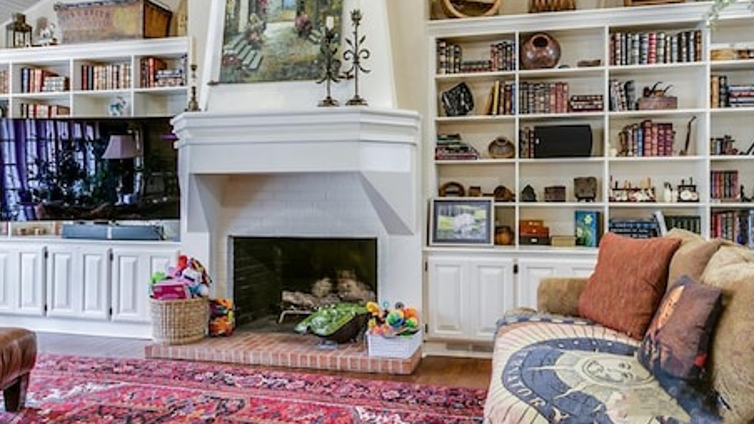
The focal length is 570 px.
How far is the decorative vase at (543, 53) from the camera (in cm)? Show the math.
Endpoints: (519, 51), (561, 51)
Real span ~ 28.5 cm
Apparent span = 561 - 519 = 42 px
Depth = focal length * real span / apparent span = 570 * 28.5 / 42 = 386.8 cm
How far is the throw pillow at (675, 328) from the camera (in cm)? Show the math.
Endpoints: (690, 278), (661, 377)
Real span ~ 32.4 cm
Apparent span = sqrt((690 - 661)**2 + (377 - 278)**2) = 103 px
Depth = focal length * real span / apparent span = 570 * 32.4 / 103 = 179.3 cm
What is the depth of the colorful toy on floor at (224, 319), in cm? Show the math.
Endpoints: (223, 298), (223, 336)
Real span ~ 26.7 cm
Apparent span = 336 - 298 = 38 px
Depth = focal length * real span / apparent span = 570 * 26.7 / 38 = 400.5 cm
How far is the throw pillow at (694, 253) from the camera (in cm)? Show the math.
Endpoints: (668, 283), (727, 244)
Real span ~ 28.0 cm
Apparent span = sqrt((727 - 668)**2 + (283 - 244)**2) = 71 px
Depth = focal length * real span / apparent span = 570 * 28.0 / 71 = 224.8 cm
